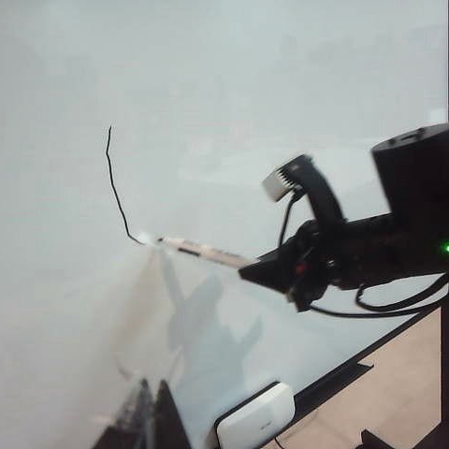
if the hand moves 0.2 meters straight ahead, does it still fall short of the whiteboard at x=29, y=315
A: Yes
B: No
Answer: A: Yes
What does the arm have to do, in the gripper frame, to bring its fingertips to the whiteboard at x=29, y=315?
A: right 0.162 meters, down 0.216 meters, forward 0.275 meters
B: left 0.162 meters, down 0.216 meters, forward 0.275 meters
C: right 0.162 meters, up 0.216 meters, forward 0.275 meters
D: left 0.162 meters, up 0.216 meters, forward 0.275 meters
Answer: B: left 0.162 meters, down 0.216 meters, forward 0.275 meters
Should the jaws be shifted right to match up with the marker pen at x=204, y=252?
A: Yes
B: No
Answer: A: Yes
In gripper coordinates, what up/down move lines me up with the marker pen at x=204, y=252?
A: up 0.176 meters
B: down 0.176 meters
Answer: B: down 0.176 meters
